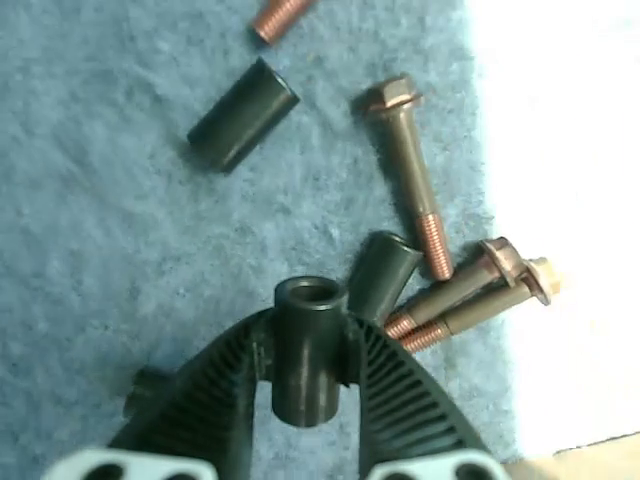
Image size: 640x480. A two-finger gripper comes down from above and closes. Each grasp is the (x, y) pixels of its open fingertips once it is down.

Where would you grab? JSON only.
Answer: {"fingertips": [[194, 70], [288, 162]]}

